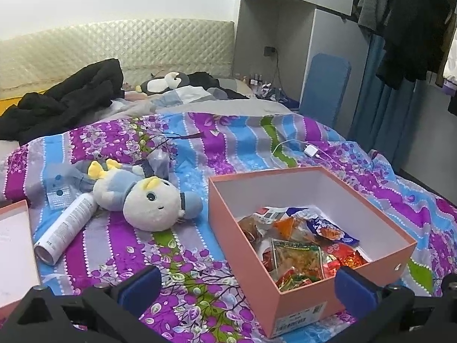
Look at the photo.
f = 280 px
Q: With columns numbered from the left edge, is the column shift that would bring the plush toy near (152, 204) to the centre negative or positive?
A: positive
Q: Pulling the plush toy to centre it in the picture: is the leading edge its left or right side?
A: right
